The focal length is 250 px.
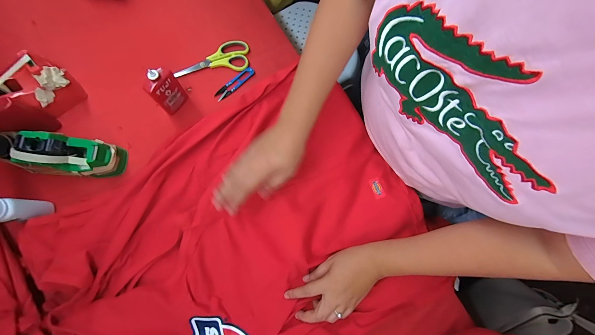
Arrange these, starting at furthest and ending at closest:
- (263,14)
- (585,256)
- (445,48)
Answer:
(263,14), (585,256), (445,48)

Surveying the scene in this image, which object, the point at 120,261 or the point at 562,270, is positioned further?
the point at 120,261

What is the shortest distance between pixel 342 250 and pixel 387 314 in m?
0.141

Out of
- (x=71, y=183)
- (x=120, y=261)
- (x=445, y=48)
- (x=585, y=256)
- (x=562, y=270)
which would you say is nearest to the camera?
(x=445, y=48)

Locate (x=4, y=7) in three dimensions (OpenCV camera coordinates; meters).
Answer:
(-0.664, -0.362, 0.566)

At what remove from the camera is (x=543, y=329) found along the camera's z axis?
24.37 inches

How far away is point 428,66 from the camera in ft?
0.725

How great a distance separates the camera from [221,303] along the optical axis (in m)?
0.441

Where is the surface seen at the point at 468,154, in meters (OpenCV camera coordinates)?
(0.161, -0.012, 0.236)

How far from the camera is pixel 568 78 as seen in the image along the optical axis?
159 mm

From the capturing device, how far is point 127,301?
39.8 centimetres

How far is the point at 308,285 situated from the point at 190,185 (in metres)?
0.278

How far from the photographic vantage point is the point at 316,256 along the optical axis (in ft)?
1.513

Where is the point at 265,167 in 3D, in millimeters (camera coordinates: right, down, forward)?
(-51, 0, 399)

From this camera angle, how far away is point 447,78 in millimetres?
217

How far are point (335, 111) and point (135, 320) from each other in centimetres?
49.5

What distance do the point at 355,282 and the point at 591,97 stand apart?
35.7 cm

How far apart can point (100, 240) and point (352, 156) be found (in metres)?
0.468

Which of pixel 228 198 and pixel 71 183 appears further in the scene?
pixel 71 183

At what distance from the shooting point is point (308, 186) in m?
0.469

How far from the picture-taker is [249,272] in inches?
18.05

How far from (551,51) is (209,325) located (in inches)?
21.14

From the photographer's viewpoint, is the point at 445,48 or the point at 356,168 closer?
the point at 445,48
